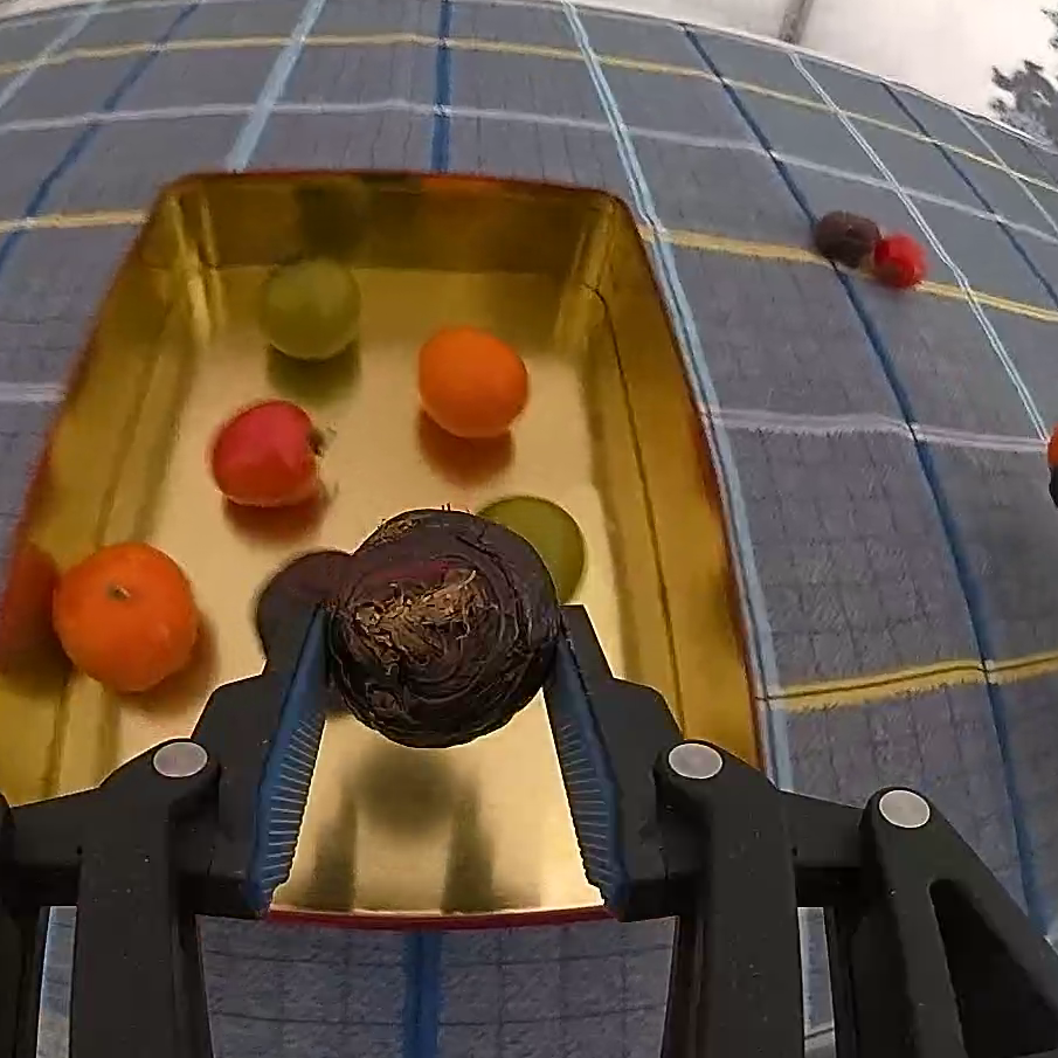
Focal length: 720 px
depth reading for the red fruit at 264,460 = 204 millimeters
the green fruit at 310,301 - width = 34 millimeters
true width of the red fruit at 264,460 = 33 millimeters
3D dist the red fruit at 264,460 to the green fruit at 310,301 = 65 millimeters
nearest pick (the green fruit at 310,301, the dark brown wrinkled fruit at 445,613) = the dark brown wrinkled fruit
